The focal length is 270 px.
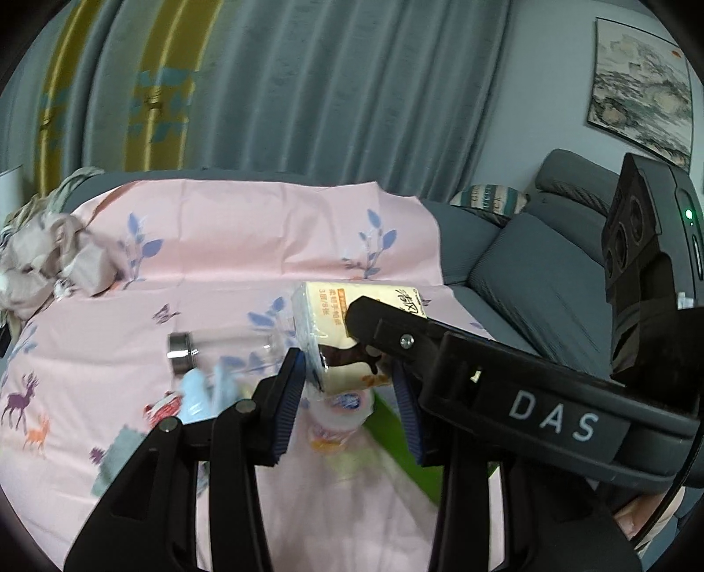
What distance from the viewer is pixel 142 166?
2.152ft

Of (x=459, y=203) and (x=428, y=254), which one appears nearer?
(x=428, y=254)

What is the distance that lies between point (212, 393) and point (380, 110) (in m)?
1.168

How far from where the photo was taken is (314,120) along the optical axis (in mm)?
898

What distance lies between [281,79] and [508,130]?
1.153 meters

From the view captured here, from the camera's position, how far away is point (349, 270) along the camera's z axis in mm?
692

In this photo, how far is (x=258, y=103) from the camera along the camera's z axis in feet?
2.506

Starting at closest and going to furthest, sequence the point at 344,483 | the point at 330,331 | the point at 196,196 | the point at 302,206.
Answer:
the point at 330,331, the point at 344,483, the point at 196,196, the point at 302,206

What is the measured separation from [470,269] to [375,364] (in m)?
0.913

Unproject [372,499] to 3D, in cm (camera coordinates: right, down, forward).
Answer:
(2.4, 25.1, 24.9)

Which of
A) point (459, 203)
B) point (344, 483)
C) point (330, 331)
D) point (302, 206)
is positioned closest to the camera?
point (330, 331)

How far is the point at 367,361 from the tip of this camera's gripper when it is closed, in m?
0.021

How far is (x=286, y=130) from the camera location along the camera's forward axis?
2.827ft

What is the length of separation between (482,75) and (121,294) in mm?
1752

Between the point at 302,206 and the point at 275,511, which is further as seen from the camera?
the point at 302,206

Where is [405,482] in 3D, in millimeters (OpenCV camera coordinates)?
(66, 247, 274)

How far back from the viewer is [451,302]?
737 mm

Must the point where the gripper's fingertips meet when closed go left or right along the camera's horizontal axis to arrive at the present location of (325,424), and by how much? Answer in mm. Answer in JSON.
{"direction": "left", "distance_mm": 28}

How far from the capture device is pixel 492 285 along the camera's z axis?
80.9cm

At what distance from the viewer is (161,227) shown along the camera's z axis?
0.468m

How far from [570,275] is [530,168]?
70.4cm

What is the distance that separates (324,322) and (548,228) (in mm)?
970

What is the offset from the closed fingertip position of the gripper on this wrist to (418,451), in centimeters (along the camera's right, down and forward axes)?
(1.9, 1.1, -6.6)

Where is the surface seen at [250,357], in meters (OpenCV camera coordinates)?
(-0.163, 0.111, 0.399)

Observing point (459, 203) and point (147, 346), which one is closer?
point (147, 346)

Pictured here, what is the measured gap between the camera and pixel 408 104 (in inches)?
38.86

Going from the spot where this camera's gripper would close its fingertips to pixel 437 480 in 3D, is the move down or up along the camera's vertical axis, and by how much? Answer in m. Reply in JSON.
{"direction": "down", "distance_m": 0.187}
